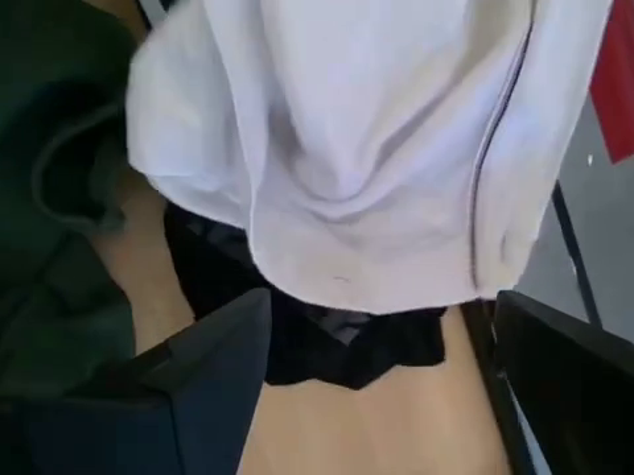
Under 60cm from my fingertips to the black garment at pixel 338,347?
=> Yes
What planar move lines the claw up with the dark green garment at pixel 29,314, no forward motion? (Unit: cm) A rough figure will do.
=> left 20 / down 8
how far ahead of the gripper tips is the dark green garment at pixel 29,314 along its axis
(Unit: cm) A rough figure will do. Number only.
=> 13
